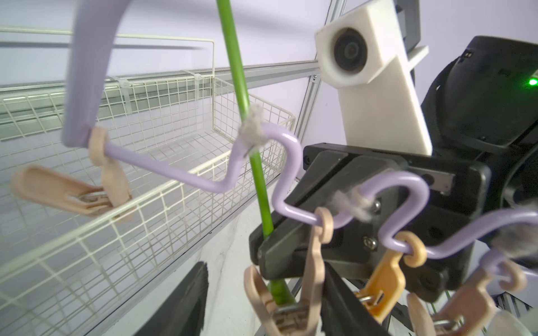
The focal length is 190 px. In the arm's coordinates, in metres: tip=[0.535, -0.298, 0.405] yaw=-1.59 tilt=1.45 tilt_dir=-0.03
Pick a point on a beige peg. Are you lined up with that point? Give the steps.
Beige peg: pixel (312, 280)
Spot straight below the gripper: (264, 272)
Offset right in the image ≈ 0.017 m
Offset up in the image ≈ -0.012 m
Image right, in the arm's axes = (cos(yaw), sin(yaw)) = (cos(-1.59), sin(-1.59)) = (-0.019, -1.000)
Image up, in the arm's axes = (-sin(yaw), cos(yaw)) = (1.000, -0.019)
Move = offset right × image right + offset up × image up = 0.017 × (-0.019, -1.000) + (-0.012) × (1.000, -0.019) = (-0.012, -0.017) m
Target = tip + move = (0.535, -0.298) + (-0.012, -0.017) = (0.523, -0.315) m
Distance to move = √((-0.012)² + (-0.017)²) = 0.021 m
Lined up (within 0.02 m)? 0.021 ≥ 0.02, so no
